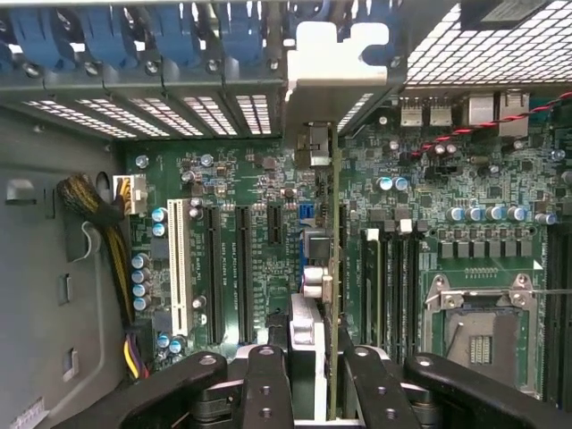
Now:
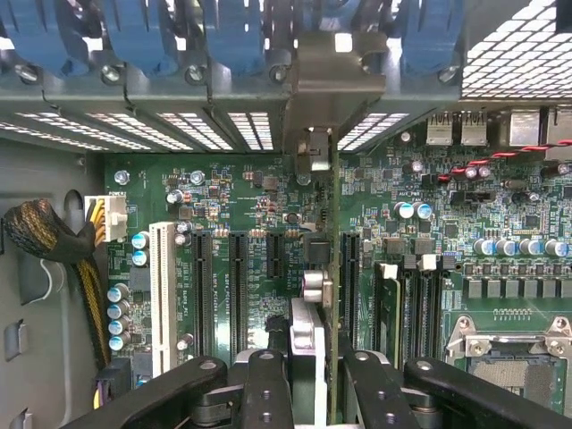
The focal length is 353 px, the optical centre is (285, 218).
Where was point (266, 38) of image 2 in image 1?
[264, 39]
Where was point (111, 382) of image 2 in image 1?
[137, 334]
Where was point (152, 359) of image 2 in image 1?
[171, 316]
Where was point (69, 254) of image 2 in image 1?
[106, 218]
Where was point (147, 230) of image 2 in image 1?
[164, 205]
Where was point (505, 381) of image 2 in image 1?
[476, 330]
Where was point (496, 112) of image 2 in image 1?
[459, 97]
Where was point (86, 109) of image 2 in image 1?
[130, 95]
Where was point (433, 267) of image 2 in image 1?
[410, 230]
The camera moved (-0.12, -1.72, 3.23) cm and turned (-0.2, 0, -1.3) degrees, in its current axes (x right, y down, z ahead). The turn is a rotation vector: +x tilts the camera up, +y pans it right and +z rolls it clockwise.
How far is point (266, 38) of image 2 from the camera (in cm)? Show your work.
Match in image 1: (264, 39)
Lens distortion: small
With the camera's turn undone = (264, 39) rotated by (0.2, 0, 1.3) degrees = (268, 37)
Parallax in x = 268 - 266 = 2 px, too small to triangulate
Depth ≈ 8.2 cm
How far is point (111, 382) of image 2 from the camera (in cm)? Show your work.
Match in image 1: (137, 334)
Lens distortion: small
With the camera's turn undone = (137, 334) rotated by (0.2, 0, 1.3) degrees = (135, 329)
Parallax in y = 329 - 382 = -53 px
Pixels from centre = 329 - 218 = 111 px
Depth = (focal length × move down - pixels from centre × move ahead) / parallax = (353 × (-1.72) - 111 × 3.23) / (-53) = (-607.16 - 358.53) / (-53) = -965.69 / (-53) = 18.2 cm
